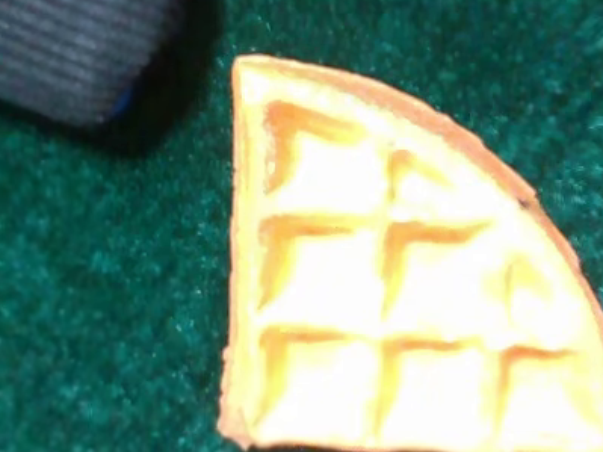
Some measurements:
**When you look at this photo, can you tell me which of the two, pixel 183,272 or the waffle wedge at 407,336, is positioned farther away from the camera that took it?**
Pixel 183,272

